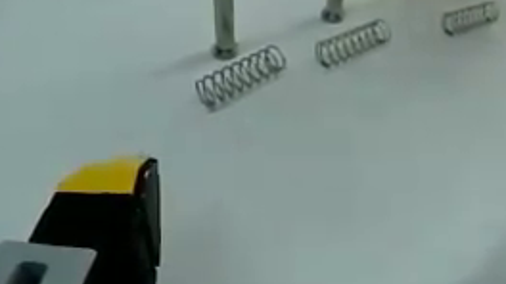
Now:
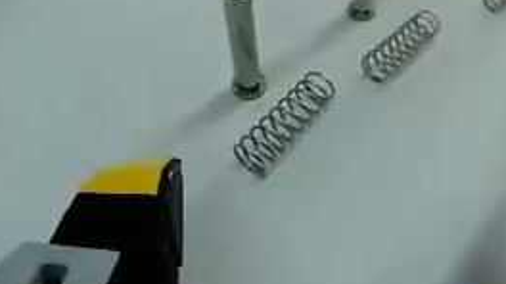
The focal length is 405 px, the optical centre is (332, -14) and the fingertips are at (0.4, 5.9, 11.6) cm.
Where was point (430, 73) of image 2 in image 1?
[375, 71]
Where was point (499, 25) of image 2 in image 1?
[451, 45]
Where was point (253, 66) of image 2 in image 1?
[229, 34]
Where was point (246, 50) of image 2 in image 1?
[224, 20]
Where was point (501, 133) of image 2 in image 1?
[427, 132]
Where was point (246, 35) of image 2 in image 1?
[225, 7]
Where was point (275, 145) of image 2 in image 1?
[227, 89]
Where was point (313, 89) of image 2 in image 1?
[270, 58]
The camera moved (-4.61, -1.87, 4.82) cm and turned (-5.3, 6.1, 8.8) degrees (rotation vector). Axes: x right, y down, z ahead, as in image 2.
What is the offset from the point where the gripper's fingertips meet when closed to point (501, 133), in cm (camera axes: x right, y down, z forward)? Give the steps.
In image 1: (427, 132)
Lens distortion: too large to triangulate
Depth ≈ 16.4 cm
Right of the camera ≈ 7.6 cm
Down from the camera ≈ 6.7 cm
Offset = (right, down, depth) − fingertips = (7.6, 6.7, 16.4) − (0.4, 5.9, 11.6) = (7.2, 0.8, 4.8) cm
Would the fingertips close on that exact spot? no
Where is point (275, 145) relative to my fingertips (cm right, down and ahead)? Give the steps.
In image 1: (227, 89)
Lens distortion: large, but it has little effect on this depth
Corrected for the turn = (227, 89) rotated by (5.3, -6.1, -8.8) degrees = (197, 71)
Parallax in x = 197 − 275 = -78 px
Pixels from centre = 197 − 332 = -135 px
Depth = (focal length × move right − pixels from centre × move ahead) ÷ parallax = (405 × (-4.61) − (-135) × 4.82) ÷ (-78) = (-1867.05 − (-650.7)) ÷ (-78) = -1216.35 ÷ (-78) = 15.6 cm
Right of the camera ≈ -2.4 cm
Down from the camera ≈ 6.5 cm
Offset = (right, down, depth) − fingertips = (-2.4, 6.5, 15.6) − (0.4, 5.9, 11.6) = (-2.8, 0.6, 4.0) cm
Would the fingertips close on that exact spot? no
